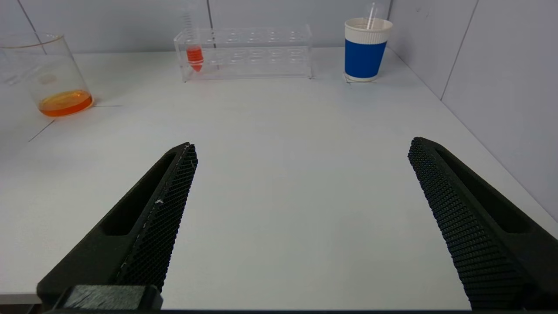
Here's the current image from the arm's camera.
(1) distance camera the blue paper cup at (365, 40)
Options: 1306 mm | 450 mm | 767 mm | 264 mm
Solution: 450 mm
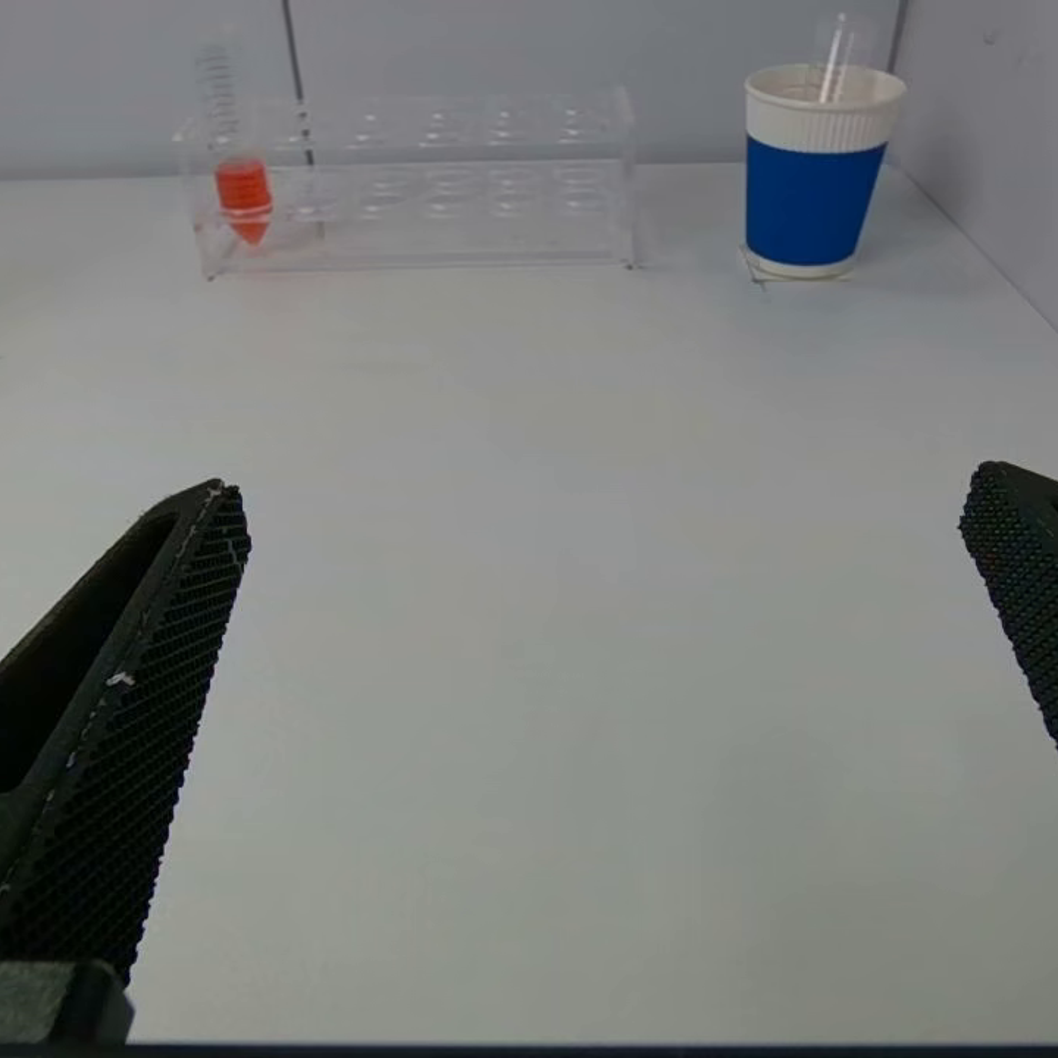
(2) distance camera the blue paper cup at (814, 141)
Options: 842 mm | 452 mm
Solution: 452 mm
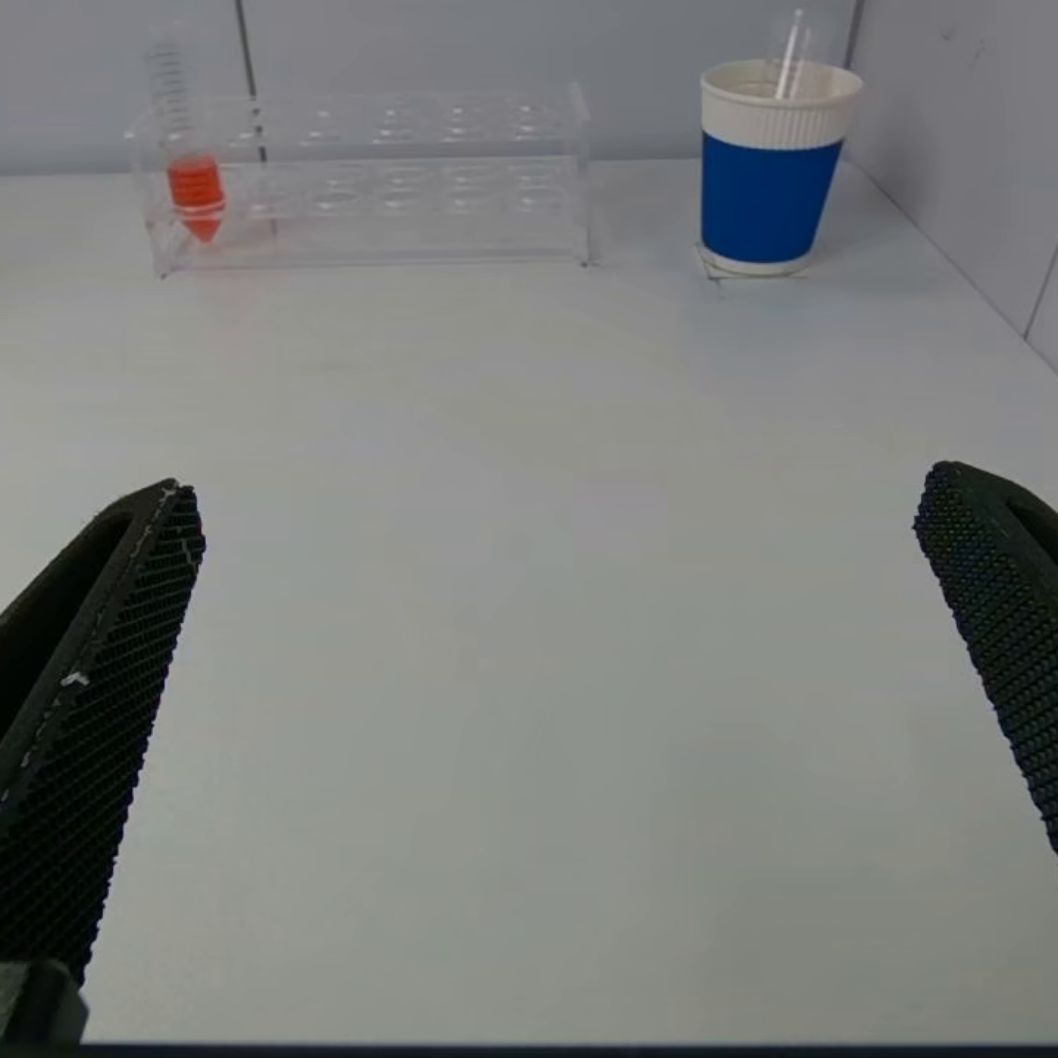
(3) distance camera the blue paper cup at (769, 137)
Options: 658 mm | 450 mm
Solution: 450 mm
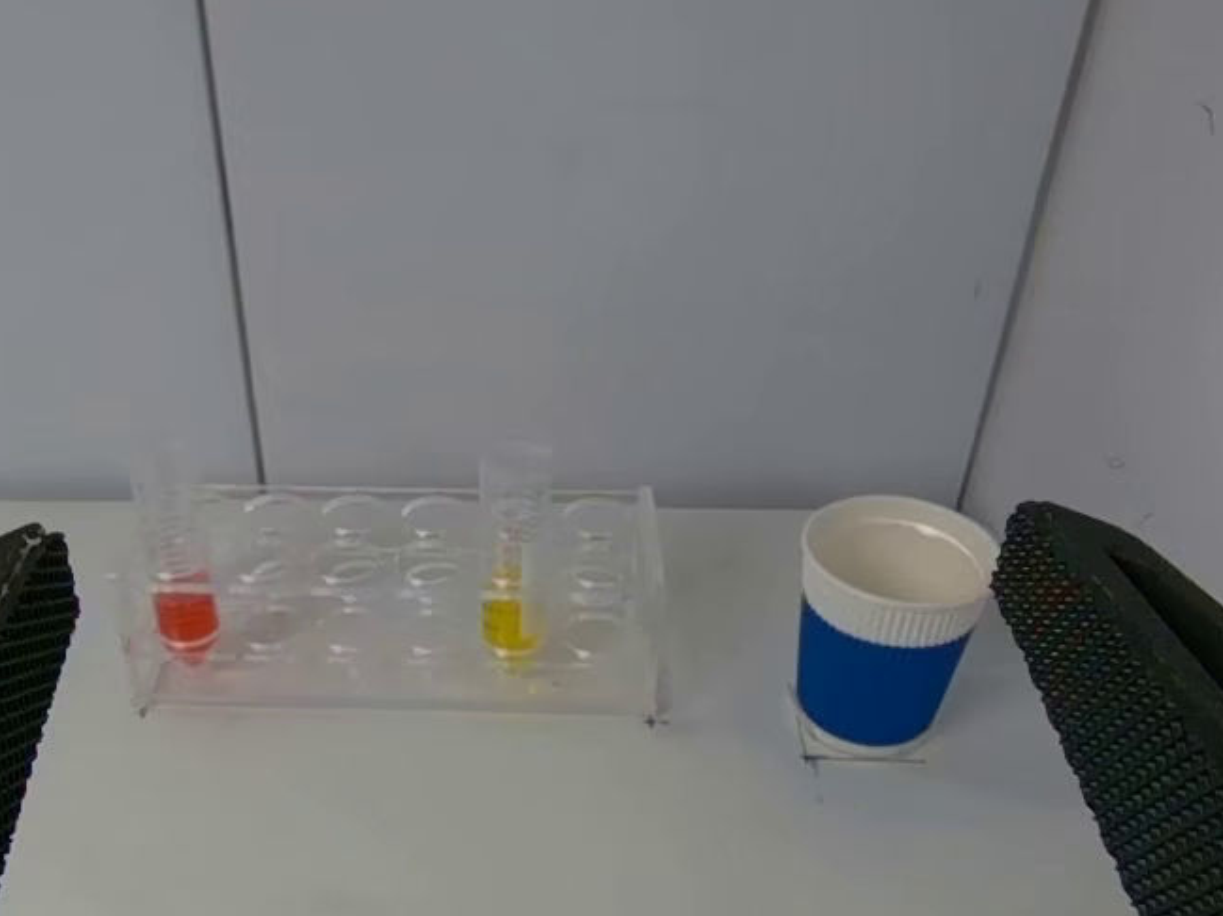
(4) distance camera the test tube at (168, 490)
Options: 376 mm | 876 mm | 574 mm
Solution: 574 mm
